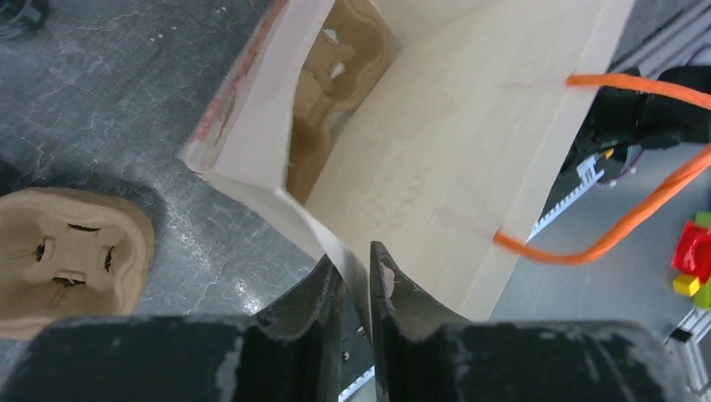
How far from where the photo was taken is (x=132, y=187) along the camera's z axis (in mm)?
323

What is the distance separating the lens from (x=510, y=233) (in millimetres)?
186

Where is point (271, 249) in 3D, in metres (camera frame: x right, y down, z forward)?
(-0.093, 0.050, 0.377)

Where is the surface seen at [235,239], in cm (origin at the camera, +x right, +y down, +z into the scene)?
(-12.6, 3.8, 36.2)

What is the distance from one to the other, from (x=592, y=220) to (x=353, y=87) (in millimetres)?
435

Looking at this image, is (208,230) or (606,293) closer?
(208,230)

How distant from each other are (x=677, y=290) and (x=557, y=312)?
301 millimetres

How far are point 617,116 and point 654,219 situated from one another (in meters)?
0.26

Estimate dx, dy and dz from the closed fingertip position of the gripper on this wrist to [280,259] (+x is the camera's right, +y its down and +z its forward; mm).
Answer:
(-83, 42, 232)

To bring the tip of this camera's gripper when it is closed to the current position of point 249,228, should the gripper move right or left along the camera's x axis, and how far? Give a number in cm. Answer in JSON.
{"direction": "left", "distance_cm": 11.1}

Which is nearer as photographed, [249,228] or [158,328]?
[158,328]

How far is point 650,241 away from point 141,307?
750mm

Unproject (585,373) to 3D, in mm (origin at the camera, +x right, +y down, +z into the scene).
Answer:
(19, 14, 30)

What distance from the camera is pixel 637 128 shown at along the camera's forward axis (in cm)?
44.2

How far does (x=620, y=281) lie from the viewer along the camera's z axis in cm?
59.4

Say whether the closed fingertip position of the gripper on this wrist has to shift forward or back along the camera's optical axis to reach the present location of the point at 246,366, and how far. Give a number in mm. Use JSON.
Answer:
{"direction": "back", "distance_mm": 116}

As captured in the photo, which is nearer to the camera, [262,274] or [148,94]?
[148,94]

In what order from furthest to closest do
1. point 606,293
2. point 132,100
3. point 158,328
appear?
1. point 606,293
2. point 132,100
3. point 158,328

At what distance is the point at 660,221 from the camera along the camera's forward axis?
61.4 cm

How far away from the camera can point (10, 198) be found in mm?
235

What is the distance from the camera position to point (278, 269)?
383mm

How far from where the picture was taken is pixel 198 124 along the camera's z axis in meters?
0.33

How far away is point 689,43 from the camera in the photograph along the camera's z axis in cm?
58.2

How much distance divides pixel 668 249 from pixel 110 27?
0.85 m

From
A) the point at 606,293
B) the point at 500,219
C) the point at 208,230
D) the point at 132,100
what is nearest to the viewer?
the point at 500,219

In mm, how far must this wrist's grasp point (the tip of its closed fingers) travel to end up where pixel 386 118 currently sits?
191

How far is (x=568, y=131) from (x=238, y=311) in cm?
33.4
